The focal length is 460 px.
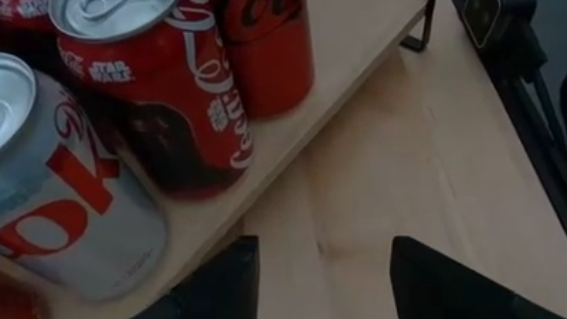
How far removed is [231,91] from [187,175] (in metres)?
0.045

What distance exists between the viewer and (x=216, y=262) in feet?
0.287

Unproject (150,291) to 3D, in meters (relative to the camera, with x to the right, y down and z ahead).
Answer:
(-0.066, 0.066, 0.226)

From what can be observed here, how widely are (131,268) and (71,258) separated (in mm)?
33

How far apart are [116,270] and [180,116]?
7.4 cm

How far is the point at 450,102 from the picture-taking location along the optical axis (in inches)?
13.31

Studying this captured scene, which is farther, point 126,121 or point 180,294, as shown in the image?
point 126,121

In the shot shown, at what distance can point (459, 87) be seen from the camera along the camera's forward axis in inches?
13.55

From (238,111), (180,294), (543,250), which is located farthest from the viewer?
(543,250)

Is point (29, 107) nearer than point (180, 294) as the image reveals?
No

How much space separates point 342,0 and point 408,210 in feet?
0.531

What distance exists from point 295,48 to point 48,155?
0.132 metres

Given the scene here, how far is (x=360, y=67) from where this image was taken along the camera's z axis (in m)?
0.307

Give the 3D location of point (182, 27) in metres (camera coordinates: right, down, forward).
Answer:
(-0.036, -0.046, 0.165)

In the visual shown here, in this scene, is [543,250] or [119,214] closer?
[119,214]

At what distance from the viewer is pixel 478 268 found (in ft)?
0.890

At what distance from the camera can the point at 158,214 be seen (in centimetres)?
22.5

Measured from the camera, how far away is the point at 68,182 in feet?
0.521

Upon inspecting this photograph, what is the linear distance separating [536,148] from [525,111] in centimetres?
3.0

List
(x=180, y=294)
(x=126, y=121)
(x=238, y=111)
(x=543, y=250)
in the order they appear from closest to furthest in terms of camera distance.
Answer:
1. (x=180, y=294)
2. (x=126, y=121)
3. (x=238, y=111)
4. (x=543, y=250)

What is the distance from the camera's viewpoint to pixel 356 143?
0.329 m

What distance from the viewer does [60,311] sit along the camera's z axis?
23.3cm

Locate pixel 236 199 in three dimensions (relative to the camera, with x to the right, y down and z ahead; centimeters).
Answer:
(-2.5, 2.1, 24.4)
